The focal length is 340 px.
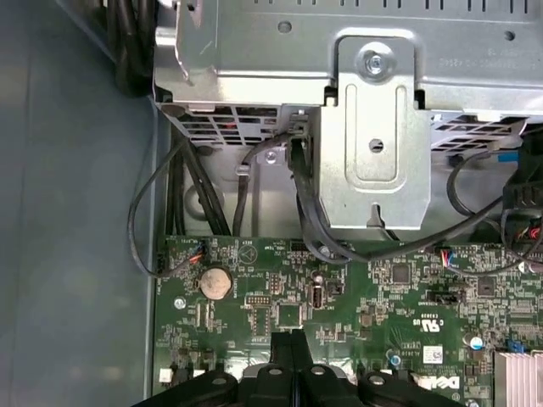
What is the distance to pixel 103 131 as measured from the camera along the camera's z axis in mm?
150

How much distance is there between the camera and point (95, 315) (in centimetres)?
14.7

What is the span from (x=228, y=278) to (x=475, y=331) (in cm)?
16.8

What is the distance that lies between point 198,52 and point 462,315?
22.6cm

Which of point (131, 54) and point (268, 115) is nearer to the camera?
point (131, 54)

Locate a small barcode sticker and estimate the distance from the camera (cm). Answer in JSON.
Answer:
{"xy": [433, 352], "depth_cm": 22.2}

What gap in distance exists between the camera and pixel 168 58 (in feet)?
0.481

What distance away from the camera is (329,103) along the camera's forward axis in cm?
14.8

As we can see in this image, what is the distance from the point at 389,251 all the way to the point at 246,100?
0.134 m

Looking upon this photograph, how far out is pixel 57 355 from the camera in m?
0.118

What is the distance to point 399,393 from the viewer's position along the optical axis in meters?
0.097

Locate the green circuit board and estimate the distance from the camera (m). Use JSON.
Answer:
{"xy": [338, 297], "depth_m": 0.223}

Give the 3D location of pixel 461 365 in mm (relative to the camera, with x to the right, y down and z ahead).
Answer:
(128, 105, 222)

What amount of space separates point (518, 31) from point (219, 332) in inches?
8.93

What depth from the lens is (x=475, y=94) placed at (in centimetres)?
14.8

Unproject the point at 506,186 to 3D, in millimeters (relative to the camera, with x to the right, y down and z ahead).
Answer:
(129, -11, 181)

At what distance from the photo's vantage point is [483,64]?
0.146 metres

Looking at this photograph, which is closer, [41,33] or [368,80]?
[41,33]
